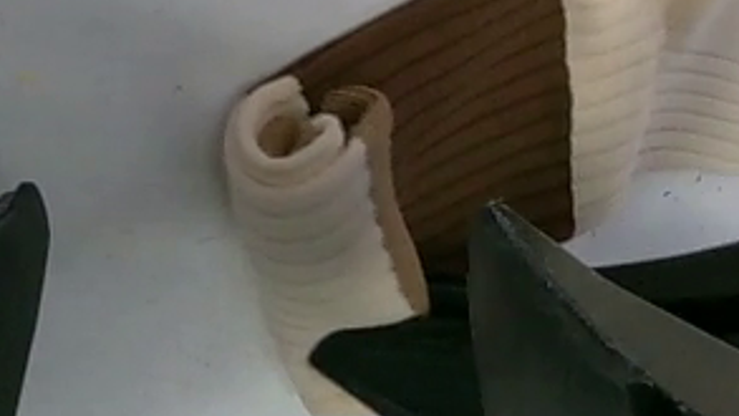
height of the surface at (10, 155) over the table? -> Approx. 0 mm
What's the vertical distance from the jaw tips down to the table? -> Approx. 41 mm
